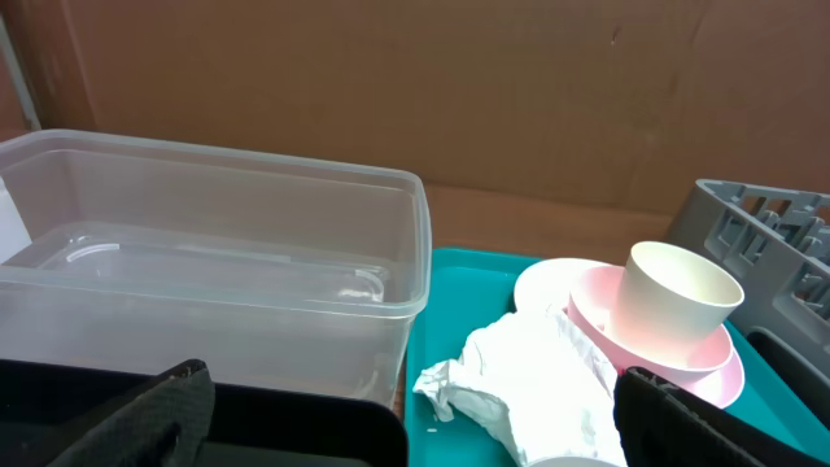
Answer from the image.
What is the current distance between the fingertips and the white cup @ 678,296? Round it. about 10 inches
which way to nudge the arm for the white napkin @ 528,380, left or right right
If the gripper moves 11 inches in the direction it points, is it still short of the white napkin @ 528,380, or not? no
